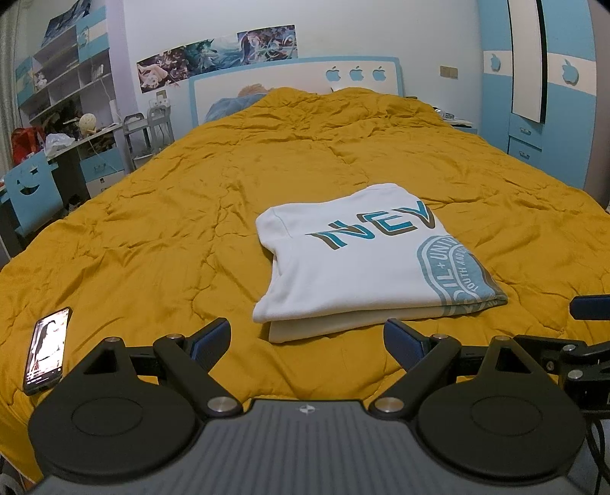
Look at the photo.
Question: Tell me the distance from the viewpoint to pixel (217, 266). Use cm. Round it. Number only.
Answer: 36

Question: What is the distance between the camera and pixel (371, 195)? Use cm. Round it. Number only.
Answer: 47

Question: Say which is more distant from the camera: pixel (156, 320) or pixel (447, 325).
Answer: pixel (156, 320)

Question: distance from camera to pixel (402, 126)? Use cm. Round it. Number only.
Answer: 127

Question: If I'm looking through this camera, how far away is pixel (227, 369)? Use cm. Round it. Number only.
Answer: 21

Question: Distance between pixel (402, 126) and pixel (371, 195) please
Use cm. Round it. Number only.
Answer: 105

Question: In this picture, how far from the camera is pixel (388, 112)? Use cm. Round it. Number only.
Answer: 134

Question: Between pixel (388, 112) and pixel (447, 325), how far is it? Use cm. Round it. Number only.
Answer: 143

